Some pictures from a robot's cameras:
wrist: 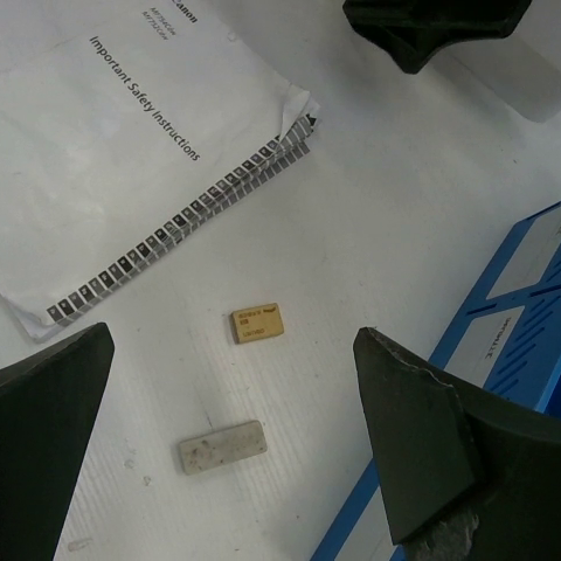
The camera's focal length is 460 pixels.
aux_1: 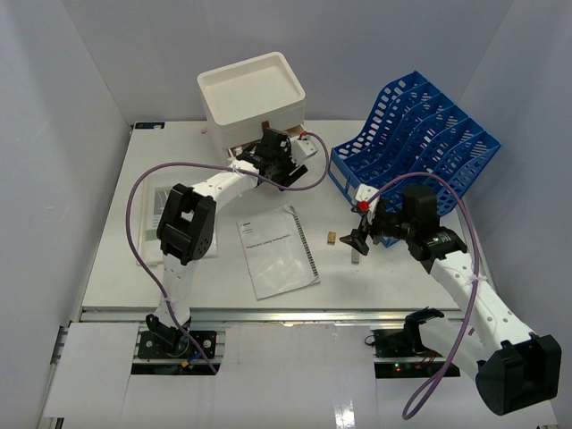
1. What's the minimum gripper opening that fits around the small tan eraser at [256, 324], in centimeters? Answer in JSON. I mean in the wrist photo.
{"value_cm": 2.2}
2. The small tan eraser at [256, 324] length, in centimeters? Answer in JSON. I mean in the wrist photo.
{"value_cm": 3.4}
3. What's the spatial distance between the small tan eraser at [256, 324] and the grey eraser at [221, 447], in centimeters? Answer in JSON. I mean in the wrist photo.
{"value_cm": 8.3}
